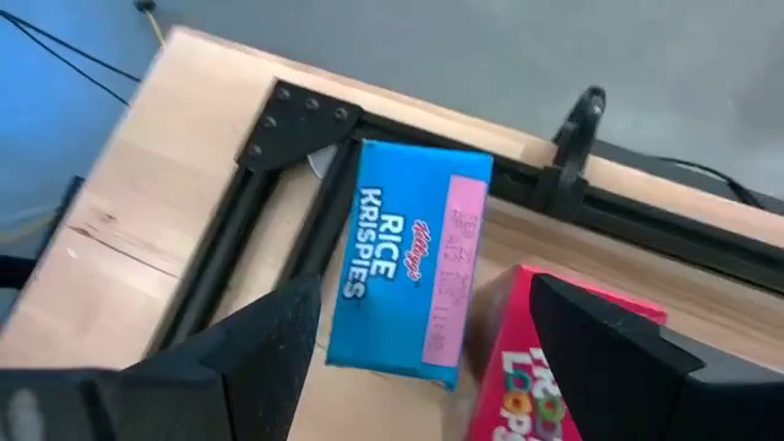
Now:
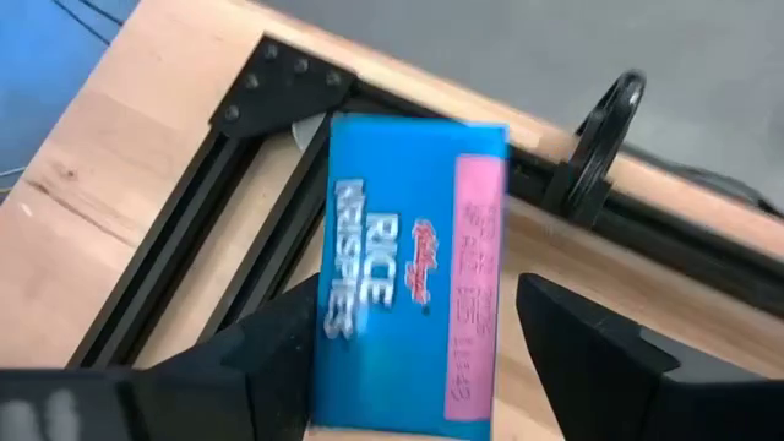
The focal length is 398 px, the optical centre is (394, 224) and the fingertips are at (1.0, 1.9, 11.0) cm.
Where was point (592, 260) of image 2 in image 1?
[574, 246]
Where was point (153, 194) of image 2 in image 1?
[188, 228]
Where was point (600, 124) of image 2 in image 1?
[573, 133]
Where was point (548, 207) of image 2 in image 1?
[534, 206]
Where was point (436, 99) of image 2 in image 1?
[432, 123]
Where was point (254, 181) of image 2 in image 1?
[277, 208]
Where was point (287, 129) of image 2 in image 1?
[302, 160]
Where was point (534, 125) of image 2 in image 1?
[517, 136]
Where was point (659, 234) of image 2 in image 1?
[634, 221]
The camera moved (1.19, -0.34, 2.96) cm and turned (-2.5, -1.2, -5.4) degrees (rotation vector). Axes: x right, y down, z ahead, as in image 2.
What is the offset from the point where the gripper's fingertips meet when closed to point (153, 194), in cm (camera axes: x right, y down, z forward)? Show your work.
In image 1: (188, 228)
Lens distortion: small
Corrected for the turn = (188, 228) rotated by (2.5, 1.2, 5.4) degrees = (199, 192)
Shift in x = 199 - 153 = 46 px
Pixels from centre = 199 - 394 = -195 px
Depth = (focal length · move right - pixels from centre · move ahead) / shift = (398 · 1.19 - (-195) · 2.96) / 46 = (473.62 - (-577.2)) / 46 = 1050.82 / 46 = 22.8 cm
Right of the camera = (x - centre x) · depth / focal length = (153 - 394) · 22.8 / 398 = -13.8 cm
Down from the camera = (y - centre y) · depth / focal length = (194 - 224) · 22.8 / 398 = -1.7 cm
From the fingertips = (right, down, depth) - fingertips = (-13.8, -1.7, 22.8) - (1.0, 1.9, 11.0) = (-14.8, -3.6, 11.8) cm
Between the fingers? no
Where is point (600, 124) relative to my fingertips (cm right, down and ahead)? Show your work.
In image 1: (573, 133)
Lens distortion: small
Corrected for the turn = (573, 133) rotated by (2.5, 1.2, 5.4) degrees = (594, 132)
Shift in y = 132 - 124 = 8 px, too small to triangulate
Depth by eye ≈ 17.4 cm
Right of the camera = (x - centre x) · depth / focal length = (600 - 394) · 17.4 / 398 = 9.0 cm
Down from the camera = (y - centre y) · depth / focal length = (124 - 224) · 17.4 / 398 = -4.4 cm
From the fingertips = (right, down, depth) - fingertips = (9.0, -4.4, 17.4) - (1.0, 1.9, 11.0) = (8.0, -6.3, 6.4) cm
Between the fingers? no
